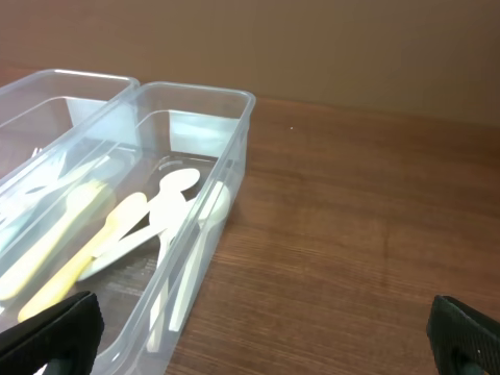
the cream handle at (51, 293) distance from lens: 10 inches
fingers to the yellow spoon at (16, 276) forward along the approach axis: 6 inches
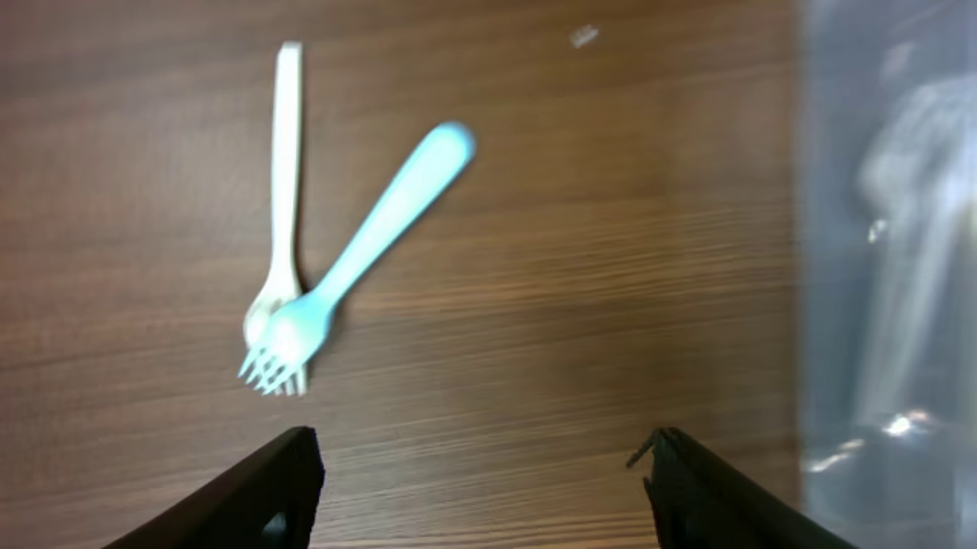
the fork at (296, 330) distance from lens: 9 inches
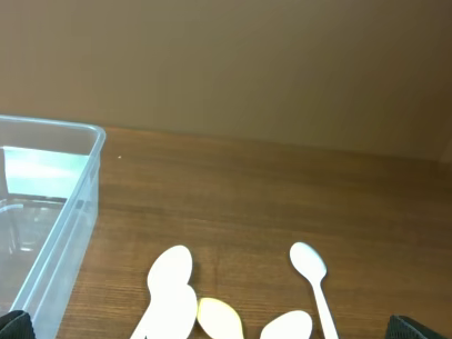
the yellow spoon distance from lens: 12 inches
